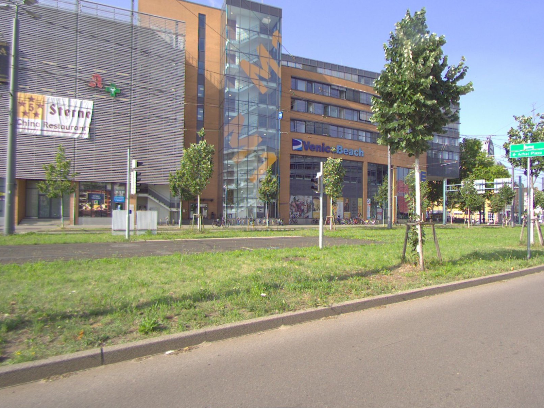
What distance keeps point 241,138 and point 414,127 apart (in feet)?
128

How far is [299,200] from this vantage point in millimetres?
52411

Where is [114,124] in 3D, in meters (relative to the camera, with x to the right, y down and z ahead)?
(-17.43, -8.49, 37.91)

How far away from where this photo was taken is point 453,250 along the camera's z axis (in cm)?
1203

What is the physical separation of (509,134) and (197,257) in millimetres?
15760

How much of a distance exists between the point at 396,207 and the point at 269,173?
34.1 meters

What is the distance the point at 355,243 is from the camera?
15.0 metres

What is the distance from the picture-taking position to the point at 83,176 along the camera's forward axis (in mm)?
36799

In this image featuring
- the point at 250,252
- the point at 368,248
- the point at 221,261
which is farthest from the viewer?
the point at 368,248

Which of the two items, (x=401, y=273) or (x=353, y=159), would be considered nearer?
(x=401, y=273)

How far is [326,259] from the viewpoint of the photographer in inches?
387

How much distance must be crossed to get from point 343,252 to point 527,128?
36.5 ft

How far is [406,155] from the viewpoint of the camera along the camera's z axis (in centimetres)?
820

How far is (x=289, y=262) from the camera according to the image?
29.9 feet

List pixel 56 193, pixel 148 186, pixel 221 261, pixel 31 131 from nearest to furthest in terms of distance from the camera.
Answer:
pixel 221 261
pixel 56 193
pixel 31 131
pixel 148 186

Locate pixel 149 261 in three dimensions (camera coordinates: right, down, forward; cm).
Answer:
(-335, 153, 930)

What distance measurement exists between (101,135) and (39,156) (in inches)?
248

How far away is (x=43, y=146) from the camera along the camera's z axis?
117 feet

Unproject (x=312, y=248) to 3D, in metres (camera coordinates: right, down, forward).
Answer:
(1.57, 1.67, 12.93)

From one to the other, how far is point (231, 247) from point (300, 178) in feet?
130

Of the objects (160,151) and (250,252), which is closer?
(250,252)

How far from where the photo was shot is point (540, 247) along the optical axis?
512 inches

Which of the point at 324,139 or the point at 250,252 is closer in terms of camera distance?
the point at 250,252
